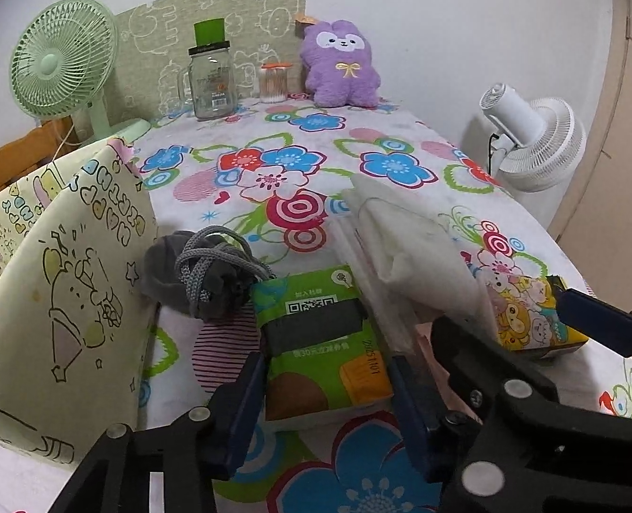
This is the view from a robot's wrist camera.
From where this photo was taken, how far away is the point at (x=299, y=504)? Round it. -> Looking through the camera, the point at (x=299, y=504) is about 9 centimeters away.
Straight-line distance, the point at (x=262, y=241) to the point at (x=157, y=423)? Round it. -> From the point at (x=262, y=241) to the point at (x=157, y=423) it is 14 centimeters.
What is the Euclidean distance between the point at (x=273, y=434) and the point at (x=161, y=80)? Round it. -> The distance of the point at (x=273, y=434) from the point at (x=161, y=80) is about 67 centimeters.
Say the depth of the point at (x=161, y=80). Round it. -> The depth at the point at (x=161, y=80) is 48 centimeters.
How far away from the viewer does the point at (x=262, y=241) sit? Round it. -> The range from the camera to the point at (x=262, y=241) is 20 centimeters.
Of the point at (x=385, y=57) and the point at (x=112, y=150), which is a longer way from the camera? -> Between the point at (x=385, y=57) and the point at (x=112, y=150), the greater distance from the camera belongs to the point at (x=385, y=57).
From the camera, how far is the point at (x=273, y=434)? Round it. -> The estimated depth of the point at (x=273, y=434) from the camera is 11 centimeters.
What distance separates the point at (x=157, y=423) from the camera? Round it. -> The point at (x=157, y=423) lies at roughly 11 centimeters from the camera.
